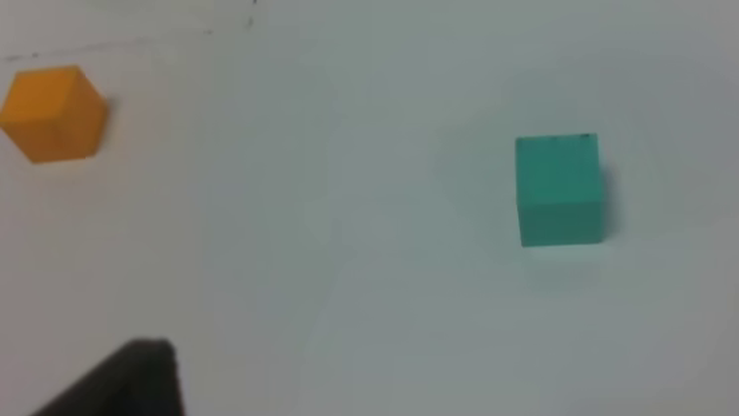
Horizontally in the image, is the teal cube located at <557, 189> on the left or the right of the orange cube located at <52, 113>?
right
The teal cube located at <557, 189> is the goal: which vertical direction on screen gets the orange cube located at <52, 113> there?
down
Suppose the gripper extends 0.7 m forward. Do the fingertips end up short of the point level with the orange cube located at <52, 113>?
no
